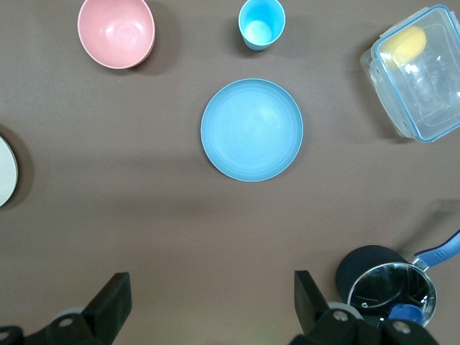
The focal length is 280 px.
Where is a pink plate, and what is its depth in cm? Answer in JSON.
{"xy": [116, 28], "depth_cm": 51.8}
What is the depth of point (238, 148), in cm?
56.3
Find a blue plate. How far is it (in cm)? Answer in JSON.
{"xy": [251, 122], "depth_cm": 55.4}
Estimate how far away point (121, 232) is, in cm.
60.5
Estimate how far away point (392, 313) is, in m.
0.496
